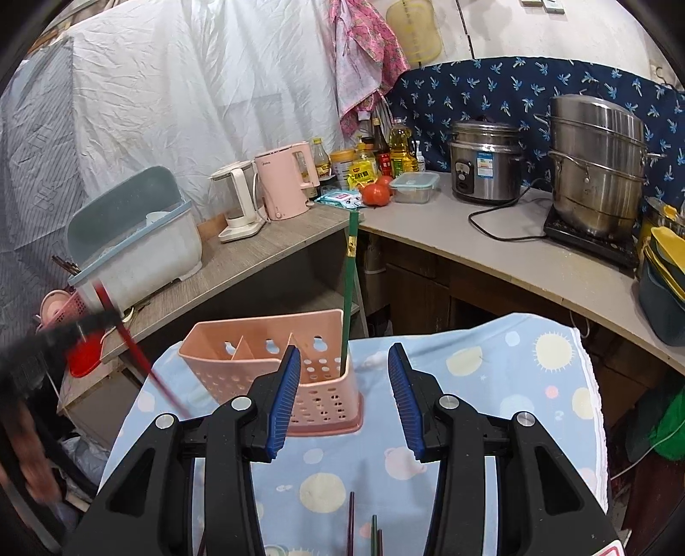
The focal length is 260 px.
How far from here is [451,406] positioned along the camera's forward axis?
7.1 cm

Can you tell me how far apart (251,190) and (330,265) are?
40.1 centimetres

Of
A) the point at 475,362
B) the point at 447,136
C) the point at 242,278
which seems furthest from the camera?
the point at 447,136

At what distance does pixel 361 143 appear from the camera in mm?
904

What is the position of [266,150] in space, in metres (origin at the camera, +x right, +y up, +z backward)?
(-0.295, 0.525, -0.886)

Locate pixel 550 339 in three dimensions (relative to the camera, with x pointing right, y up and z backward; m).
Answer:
(0.297, -0.075, -0.291)

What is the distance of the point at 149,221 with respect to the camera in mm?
586

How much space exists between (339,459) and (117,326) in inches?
10.50

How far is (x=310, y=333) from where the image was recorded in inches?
11.38

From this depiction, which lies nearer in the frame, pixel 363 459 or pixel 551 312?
pixel 363 459

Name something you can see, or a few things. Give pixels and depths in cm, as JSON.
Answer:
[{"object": "pink utensil basket", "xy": [240, 364], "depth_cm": 23.3}]

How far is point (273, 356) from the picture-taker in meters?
0.313

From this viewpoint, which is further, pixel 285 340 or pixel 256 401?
pixel 285 340

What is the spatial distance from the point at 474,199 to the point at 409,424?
2.735 feet

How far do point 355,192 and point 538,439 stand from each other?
92.3cm

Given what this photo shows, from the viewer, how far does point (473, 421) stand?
0.210 ft

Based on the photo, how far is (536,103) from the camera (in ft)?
1.844

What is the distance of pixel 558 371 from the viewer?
0.829ft
